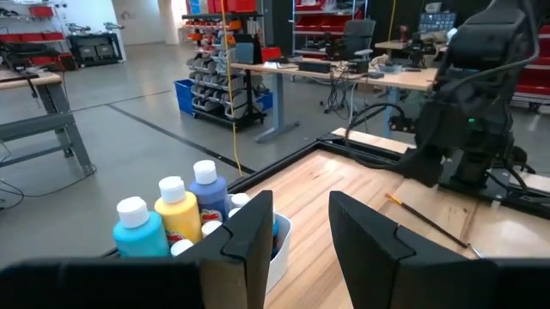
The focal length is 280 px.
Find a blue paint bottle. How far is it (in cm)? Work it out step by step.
Pixel: (209, 185)
Edge pixels: (204, 160), (211, 220)
Span in pixels = sqrt((211 - 204)^2 + (220 - 160)^2) = 60 px
Physical span ≈ 8.0 cm
Distance = focal length * physical span / span in pixels = 280 * 8.0 / 60 = 37.3 cm
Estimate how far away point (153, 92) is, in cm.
481.1
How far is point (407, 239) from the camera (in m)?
0.066
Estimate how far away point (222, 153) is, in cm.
269.3
